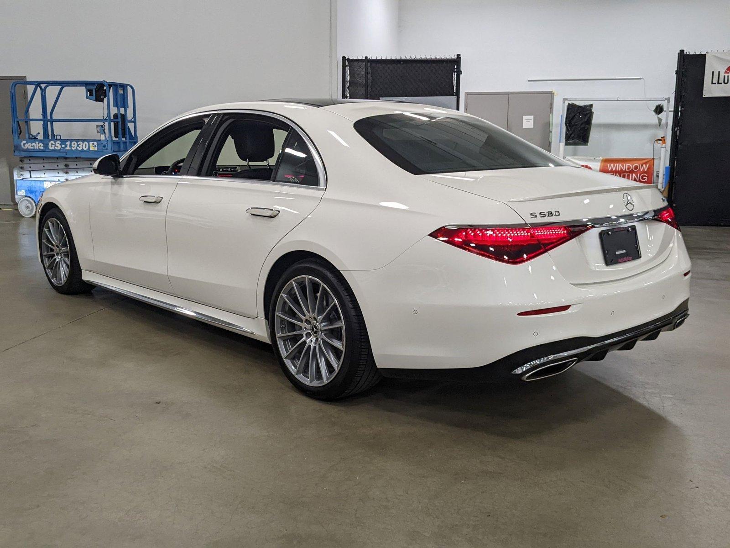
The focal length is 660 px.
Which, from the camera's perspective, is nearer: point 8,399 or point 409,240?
point 409,240

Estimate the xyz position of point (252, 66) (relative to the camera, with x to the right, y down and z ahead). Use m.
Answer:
(-1.69, -3.10, 9.96)

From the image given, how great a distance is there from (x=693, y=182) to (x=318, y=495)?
8.61 metres

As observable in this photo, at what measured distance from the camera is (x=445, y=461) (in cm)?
242

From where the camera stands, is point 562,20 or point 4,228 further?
point 562,20

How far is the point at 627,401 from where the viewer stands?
9.81 feet

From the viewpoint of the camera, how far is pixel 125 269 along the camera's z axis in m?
3.99

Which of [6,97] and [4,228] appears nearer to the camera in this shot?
[4,228]

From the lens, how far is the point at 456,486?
2244mm

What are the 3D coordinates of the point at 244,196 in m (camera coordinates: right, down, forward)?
(-0.57, -0.37, 3.15)

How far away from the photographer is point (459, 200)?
239 centimetres

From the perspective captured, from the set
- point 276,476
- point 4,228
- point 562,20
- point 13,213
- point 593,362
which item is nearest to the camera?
point 276,476

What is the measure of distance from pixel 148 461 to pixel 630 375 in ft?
7.54

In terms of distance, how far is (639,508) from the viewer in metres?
2.10

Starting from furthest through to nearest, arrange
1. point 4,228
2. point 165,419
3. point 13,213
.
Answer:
point 13,213, point 4,228, point 165,419

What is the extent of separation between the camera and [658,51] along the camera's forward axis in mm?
13219

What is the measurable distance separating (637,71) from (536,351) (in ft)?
41.7

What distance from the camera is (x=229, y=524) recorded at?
2.03 meters

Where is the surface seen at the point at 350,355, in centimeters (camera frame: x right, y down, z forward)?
(-6, 33, 271)

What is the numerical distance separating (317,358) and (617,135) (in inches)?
465

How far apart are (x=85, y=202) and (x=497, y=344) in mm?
3066

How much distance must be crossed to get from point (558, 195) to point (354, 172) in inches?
32.4

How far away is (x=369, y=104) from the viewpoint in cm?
329
